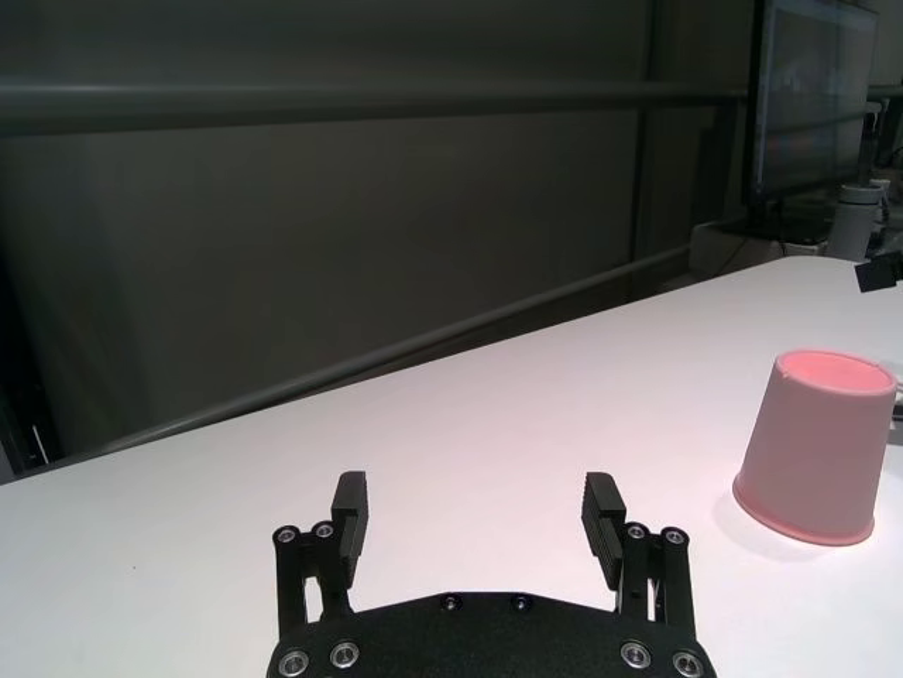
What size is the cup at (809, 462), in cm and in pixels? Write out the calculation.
Actual size ≈ 9.7 cm
Edge pixels: (797, 538), (829, 352)
Apparent size = √((829 - 797)² + (538 - 352)²) = 189 px
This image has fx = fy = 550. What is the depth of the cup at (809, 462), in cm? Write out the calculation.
Depth = focal length · actual size / apparent size = 550 · 9.7 / 189 = 28.2 cm
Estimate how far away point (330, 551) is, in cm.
13.8
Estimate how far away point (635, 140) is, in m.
1.40
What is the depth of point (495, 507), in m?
0.31
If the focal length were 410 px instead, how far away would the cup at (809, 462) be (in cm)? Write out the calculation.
Depth = focal length · actual size / apparent size = 410 · 9.7 / 189 = 21.0 cm
